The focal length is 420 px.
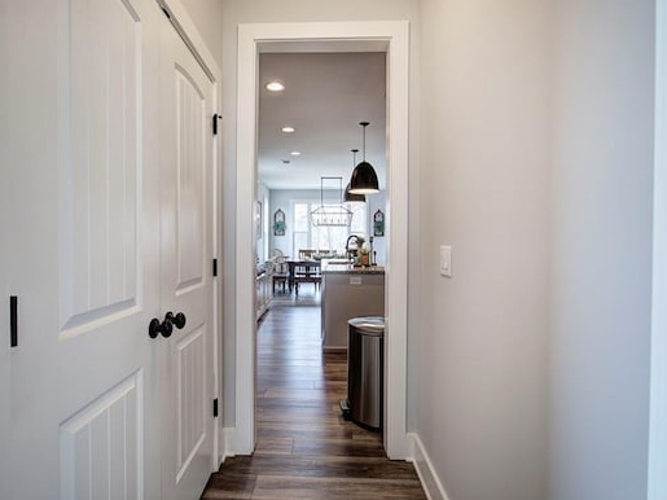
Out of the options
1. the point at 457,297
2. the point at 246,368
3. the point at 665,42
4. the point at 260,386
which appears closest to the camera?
the point at 665,42

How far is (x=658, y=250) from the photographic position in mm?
661

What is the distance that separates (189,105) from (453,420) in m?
1.65

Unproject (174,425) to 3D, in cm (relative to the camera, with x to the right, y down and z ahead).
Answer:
(-59, 65, 151)

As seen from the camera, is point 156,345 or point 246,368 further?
point 246,368

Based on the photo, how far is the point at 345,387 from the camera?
342 cm

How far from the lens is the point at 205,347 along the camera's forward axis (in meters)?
1.91

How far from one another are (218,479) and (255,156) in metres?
1.65

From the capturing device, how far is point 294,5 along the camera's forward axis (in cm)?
221

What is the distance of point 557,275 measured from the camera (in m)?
1.02

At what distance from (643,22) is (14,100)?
107cm

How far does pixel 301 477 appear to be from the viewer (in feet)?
6.81

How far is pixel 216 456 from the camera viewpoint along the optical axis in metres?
2.09

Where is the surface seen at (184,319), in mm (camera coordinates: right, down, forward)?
(-538, 249, 1472)

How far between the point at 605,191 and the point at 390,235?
1.44 meters

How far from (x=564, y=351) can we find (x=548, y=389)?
5.0 inches

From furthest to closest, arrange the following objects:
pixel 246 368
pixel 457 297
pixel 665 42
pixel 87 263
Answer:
pixel 246 368 > pixel 457 297 > pixel 87 263 > pixel 665 42

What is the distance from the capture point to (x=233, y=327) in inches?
87.2

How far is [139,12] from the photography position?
3.86 feet

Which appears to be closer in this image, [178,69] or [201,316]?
[178,69]

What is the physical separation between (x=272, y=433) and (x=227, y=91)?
6.57 ft

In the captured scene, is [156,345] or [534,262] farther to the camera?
[156,345]

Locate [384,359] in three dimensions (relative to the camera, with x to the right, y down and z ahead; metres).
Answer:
(0.30, 0.67, 2.57)
